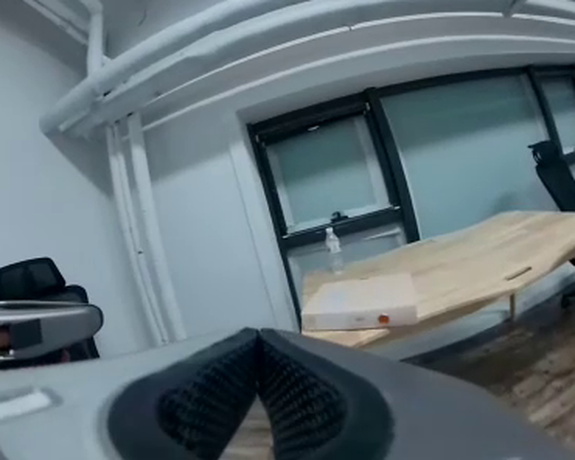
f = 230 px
Q1. what depth is the folder located at column 359, row 303 at
A rough figure will do. Reply in plain English.
A1. It's about 2 ft away.

Q2. Please tell me whether point column 146, row 78 or point column 232, row 84 is farther from the camera. Reply in plain English.
A2. Point column 232, row 84 is deeper.

Q3. camera distance: point column 420, row 303 less than point column 151, row 280? Reply YES or NO.
A3. YES

Q4. What distance is point column 174, row 210 from the camera at? A rough figure will do. Reply in plain English.
A4. It's about 5 ft away.

Q5. What is the direct line distance between point column 146, row 78 and point column 151, row 280? A rough figure will do. Reply in plain English.
A5. Just about 4 ft.

Q6. Can you estimate how far the folder located at column 359, row 303 is from point column 232, row 84? A rough figure will do. Reply in plain English.
A6. About 5 ft apart.

Q7. Camera-to-point column 219, row 199 range? A rough figure will do. Reply in plain English.
A7. Roughly 5 ft from the viewpoint.

Q8. Find the depth of point column 154, row 146. A rough figure will do. Reply in plain English.
A8. Point column 154, row 146 sits about 5 ft away.

